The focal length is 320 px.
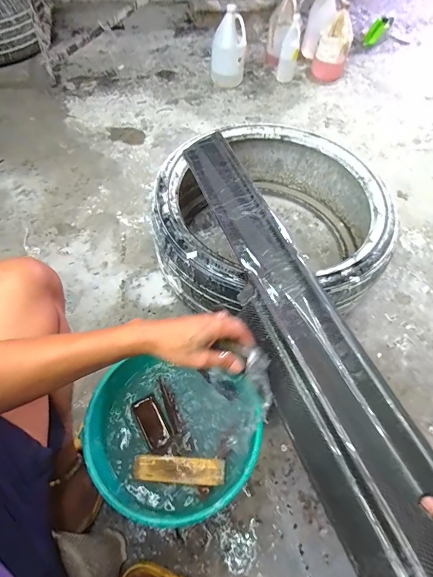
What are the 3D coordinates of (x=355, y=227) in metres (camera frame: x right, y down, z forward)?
(0.447, -0.197, 1.043)

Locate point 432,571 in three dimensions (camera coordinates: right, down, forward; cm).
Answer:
(27.2, 35.7, 40.8)

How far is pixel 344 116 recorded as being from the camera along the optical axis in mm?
1462

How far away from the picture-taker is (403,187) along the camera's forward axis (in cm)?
120.7

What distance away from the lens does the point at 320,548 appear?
0.630 meters

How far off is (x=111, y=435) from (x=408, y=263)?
971mm

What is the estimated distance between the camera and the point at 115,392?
1.969 feet

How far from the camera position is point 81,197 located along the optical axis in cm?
112.2

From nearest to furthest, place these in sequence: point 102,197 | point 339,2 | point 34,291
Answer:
point 34,291
point 102,197
point 339,2

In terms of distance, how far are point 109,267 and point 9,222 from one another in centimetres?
39.6

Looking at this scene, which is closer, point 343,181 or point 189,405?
point 189,405

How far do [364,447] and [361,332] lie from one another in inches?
16.35

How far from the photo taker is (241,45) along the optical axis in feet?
4.606

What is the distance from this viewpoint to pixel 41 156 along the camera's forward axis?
121.7 centimetres

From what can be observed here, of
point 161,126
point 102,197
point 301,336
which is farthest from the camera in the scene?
point 161,126

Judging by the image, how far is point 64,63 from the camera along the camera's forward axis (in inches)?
60.16

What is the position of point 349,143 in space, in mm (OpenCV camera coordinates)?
(556, -609, 1355)

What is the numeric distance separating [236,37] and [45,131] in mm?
893

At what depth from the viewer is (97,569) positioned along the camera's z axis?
0.501 metres

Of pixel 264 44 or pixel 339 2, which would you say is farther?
pixel 264 44

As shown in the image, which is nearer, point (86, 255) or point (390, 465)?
point (390, 465)

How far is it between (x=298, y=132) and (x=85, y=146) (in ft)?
2.716

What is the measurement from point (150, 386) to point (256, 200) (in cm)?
43.4
